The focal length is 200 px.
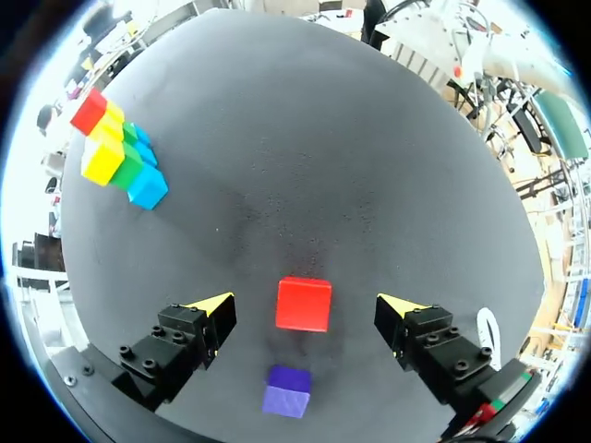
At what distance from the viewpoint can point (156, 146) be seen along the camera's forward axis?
0.166m

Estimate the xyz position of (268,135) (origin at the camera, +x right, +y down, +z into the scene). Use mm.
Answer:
(-32, -81, 159)

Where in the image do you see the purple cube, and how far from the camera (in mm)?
(286, 390), 96 mm

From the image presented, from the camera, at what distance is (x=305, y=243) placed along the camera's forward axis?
14.2cm

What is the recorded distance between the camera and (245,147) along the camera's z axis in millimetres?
158

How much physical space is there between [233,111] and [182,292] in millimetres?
182

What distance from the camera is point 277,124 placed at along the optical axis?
0.161 m

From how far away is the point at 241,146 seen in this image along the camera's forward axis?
158mm

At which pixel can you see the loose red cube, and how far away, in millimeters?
(304, 304), 108 millimeters

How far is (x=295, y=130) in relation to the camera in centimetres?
15.8

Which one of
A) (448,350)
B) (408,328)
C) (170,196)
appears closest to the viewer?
(448,350)

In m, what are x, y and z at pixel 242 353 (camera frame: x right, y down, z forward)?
(-0.051, 0.105, 0.128)

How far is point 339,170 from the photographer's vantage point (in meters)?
0.150

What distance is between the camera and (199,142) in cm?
16.2

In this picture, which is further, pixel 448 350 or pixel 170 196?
pixel 170 196

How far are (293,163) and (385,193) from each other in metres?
0.079

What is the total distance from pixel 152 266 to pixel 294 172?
0.525 feet

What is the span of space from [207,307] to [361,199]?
0.419ft

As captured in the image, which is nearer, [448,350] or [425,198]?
[448,350]
